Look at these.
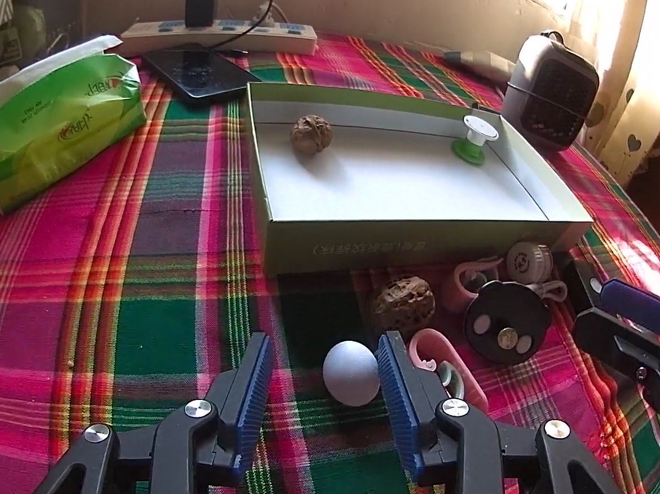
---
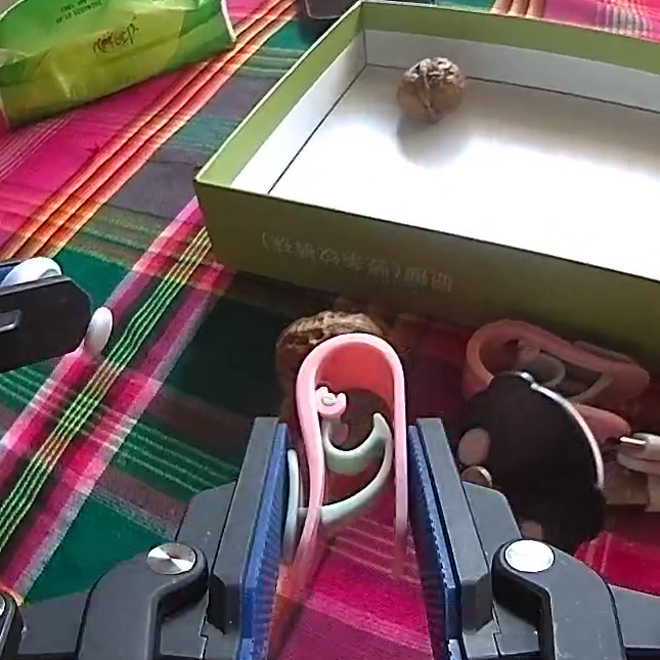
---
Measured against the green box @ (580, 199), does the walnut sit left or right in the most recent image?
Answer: Left
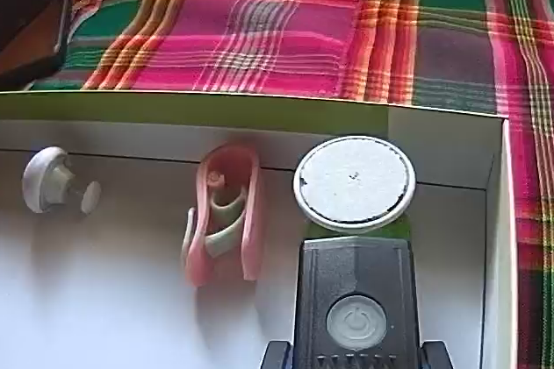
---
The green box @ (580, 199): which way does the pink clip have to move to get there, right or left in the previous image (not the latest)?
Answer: Right
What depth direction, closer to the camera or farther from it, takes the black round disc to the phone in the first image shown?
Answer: Farther
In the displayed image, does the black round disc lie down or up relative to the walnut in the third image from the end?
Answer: Down
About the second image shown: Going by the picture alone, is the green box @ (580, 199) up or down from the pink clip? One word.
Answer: Up
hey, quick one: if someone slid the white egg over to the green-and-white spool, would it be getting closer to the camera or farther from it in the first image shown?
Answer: Farther
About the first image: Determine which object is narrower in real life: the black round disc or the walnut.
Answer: The walnut
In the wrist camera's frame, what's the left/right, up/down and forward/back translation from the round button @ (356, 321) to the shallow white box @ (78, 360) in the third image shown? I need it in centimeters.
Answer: 8.7cm left; 2.3cm down; 3.9cm forward
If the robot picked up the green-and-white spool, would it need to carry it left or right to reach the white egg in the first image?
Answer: Left
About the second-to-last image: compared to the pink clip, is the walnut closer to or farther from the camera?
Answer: Farther
